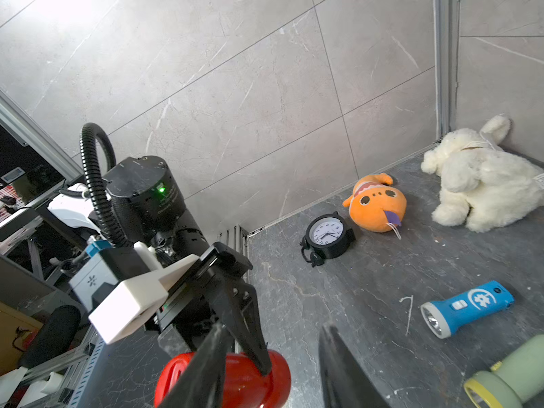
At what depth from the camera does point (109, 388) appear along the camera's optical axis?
56.3 cm

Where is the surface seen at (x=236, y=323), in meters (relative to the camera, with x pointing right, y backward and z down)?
(-0.029, -0.188, 0.092)

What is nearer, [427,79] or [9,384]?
[427,79]

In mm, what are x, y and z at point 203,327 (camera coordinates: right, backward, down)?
(-61, -205, 103)

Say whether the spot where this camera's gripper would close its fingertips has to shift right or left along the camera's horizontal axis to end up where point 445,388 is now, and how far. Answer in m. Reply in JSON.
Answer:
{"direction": "right", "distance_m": 0.238}

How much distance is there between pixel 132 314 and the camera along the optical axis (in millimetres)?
135

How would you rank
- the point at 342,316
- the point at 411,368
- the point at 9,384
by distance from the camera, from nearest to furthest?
the point at 411,368 → the point at 342,316 → the point at 9,384

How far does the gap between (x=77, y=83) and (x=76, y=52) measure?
62 mm

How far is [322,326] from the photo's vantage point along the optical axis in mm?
443

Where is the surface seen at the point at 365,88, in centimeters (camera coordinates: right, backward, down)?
(25.7, -62.3, -29.5)

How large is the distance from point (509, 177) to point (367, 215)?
23.0 centimetres

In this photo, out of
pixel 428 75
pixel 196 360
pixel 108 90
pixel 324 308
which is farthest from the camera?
pixel 428 75

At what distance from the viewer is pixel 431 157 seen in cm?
52.8

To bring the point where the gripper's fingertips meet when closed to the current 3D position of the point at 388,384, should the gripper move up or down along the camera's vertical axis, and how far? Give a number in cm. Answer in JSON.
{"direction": "down", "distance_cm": 20.2}

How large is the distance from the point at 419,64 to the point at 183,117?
63.9 centimetres

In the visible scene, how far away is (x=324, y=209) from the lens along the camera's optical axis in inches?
26.40

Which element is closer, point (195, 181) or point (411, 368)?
point (411, 368)

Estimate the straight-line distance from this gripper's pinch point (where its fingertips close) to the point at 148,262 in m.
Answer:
0.122

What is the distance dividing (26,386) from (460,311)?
1.127 m

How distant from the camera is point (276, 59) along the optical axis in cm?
56.8

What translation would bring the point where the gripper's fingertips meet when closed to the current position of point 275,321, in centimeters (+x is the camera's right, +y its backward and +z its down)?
(0.6, -40.1, 18.7)

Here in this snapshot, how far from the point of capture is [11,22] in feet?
1.559

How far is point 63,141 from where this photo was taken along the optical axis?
0.602 metres

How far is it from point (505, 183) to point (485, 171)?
33mm

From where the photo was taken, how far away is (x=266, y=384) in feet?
0.623

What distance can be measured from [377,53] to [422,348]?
615 millimetres

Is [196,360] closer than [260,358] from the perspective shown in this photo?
Yes
